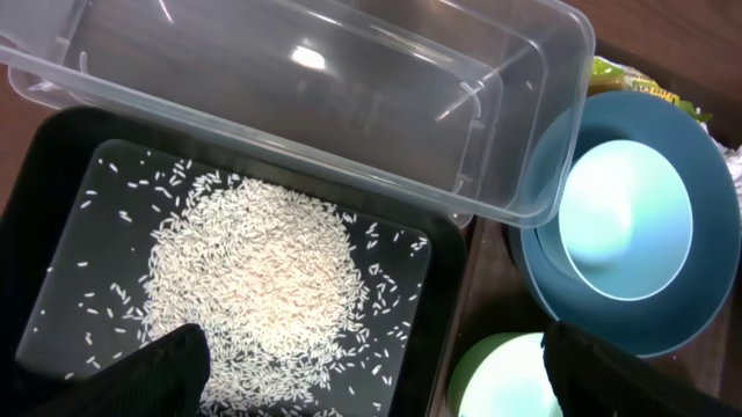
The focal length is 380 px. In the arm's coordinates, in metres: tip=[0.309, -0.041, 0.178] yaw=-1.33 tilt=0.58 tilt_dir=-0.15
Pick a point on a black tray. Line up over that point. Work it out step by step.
Black tray: at (29, 233)
Where the gripper would land: (311, 274)
Gap right in the picture ≈ -0.172 m
Gap up in the picture ≈ 0.028 m
Picture right, in the arm's axes = (cos(yaw), sin(yaw)) = (cos(-1.33), sin(-1.33)) = (0.238, -0.971)
Picture up, in the arm's axes = (-sin(yaw), cos(yaw)) = (0.971, 0.238)
Move = gap right × picture right + gap up × picture up = -0.172 × (0.238, -0.971) + 0.028 × (0.971, 0.238) = (-0.014, 0.174) m
New position = tip + move = (0.309, -0.041) + (-0.014, 0.174) = (0.295, 0.133) m
Length of the move = √((-0.014)² + 0.174²) = 0.175 m
Lined up before moving (within 0.02 m)? 0.175 ≥ 0.02, so no
